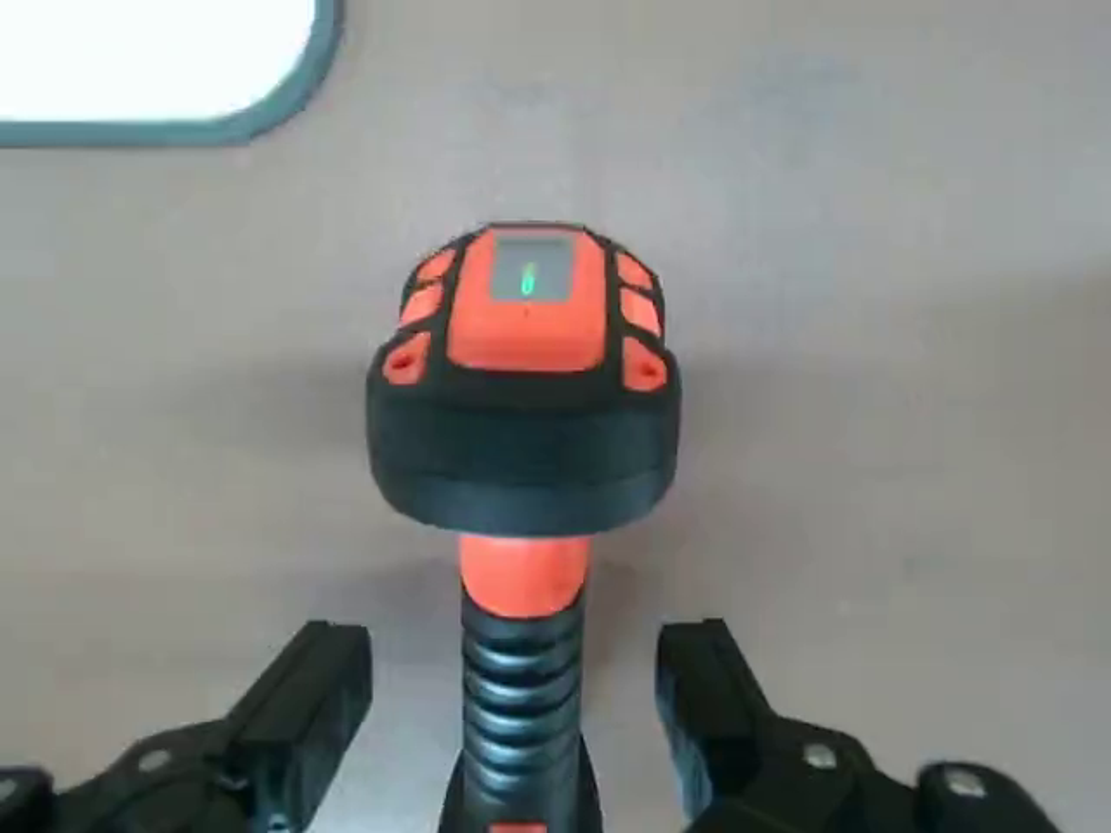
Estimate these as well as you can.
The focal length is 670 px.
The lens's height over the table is 221 mm.
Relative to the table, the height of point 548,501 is 100 mm.
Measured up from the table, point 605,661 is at 0 mm.
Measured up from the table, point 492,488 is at 101 mm.
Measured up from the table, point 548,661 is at 77 mm.
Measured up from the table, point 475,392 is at 96 mm.
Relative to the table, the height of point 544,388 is 95 mm.
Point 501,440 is 101 mm above the table.
